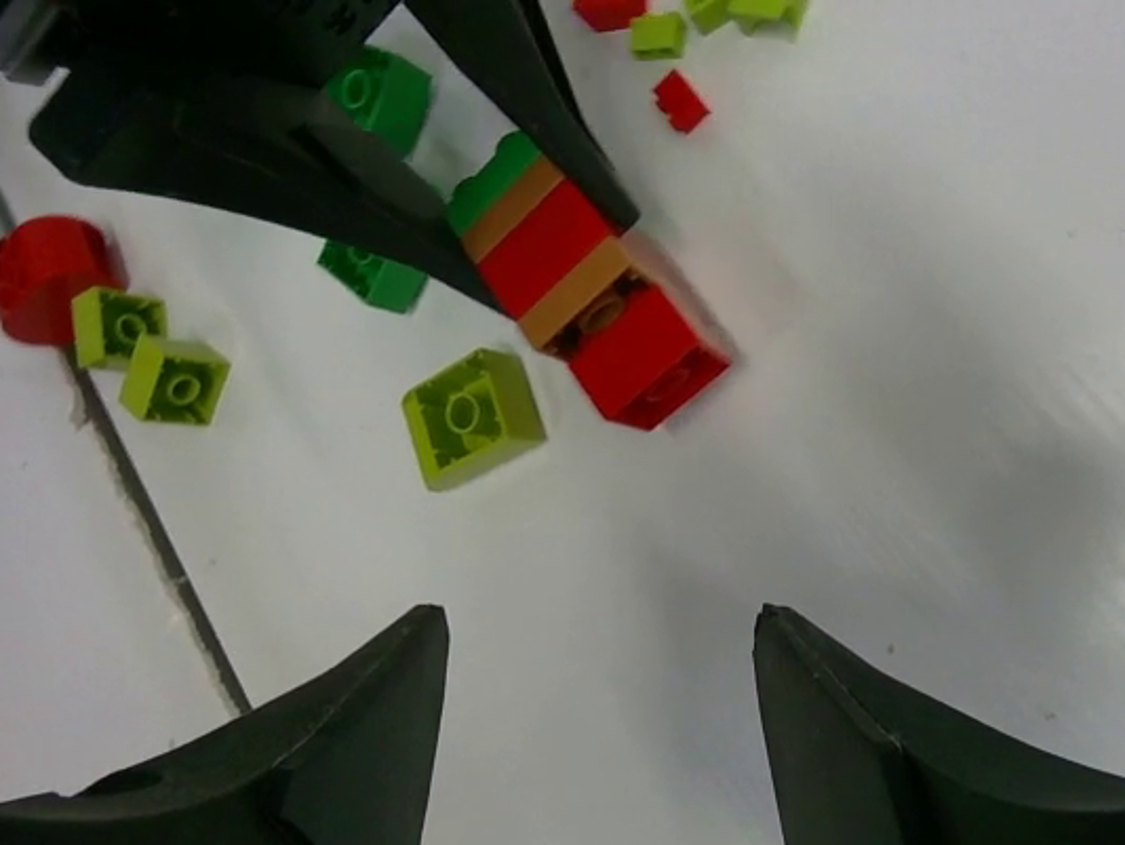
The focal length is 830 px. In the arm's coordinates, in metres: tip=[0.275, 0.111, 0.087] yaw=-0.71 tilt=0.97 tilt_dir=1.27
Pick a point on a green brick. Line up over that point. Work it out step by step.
Green brick: at (475, 416)
Spot straight below the gripper: (780, 585)
Error right in the picture ≈ -0.093 m
Error up in the picture ≈ 0.053 m
Picture right, in the arm's axes = (cos(yaw), sin(yaw)) = (cos(-0.71), sin(-0.71)) = (0.758, -0.652)
Picture up, in the arm's axes = (-sin(yaw), cos(yaw)) = (0.652, 0.758)
Move = error right × picture right + error up × picture up = -0.093 × (0.758, -0.652) + 0.053 × (0.652, 0.758) = (-0.036, 0.101) m
New position = tip + move = (0.275, 0.111) + (-0.036, 0.101) = (0.239, 0.212) m
Length of the move = √((-0.036)² + 0.101²) = 0.107 m
Already lined up (within 0.02 m)? 0.107 ≥ 0.02, so no
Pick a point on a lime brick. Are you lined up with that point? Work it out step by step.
Lime brick: at (173, 378)
Spot straight below the gripper: (780, 585)
Error right in the picture ≈ -0.251 m
Error up in the picture ≈ 0.079 m
Picture right, in the arm's axes = (cos(yaw), sin(yaw)) = (cos(-0.71), sin(-0.71)) = (0.758, -0.652)
Picture up, in the arm's axes = (-sin(yaw), cos(yaw)) = (0.652, 0.758)
Move = error right × picture right + error up × picture up = -0.251 × (0.758, -0.652) + 0.079 × (0.652, 0.758) = (-0.139, 0.224) m
New position = tip + move = (0.275, 0.111) + (-0.139, 0.224) = (0.136, 0.335) m
Length of the move = √((-0.139)² + 0.224²) = 0.264 m
Lined up (within 0.02 m)? 0.264 ≥ 0.02, so no
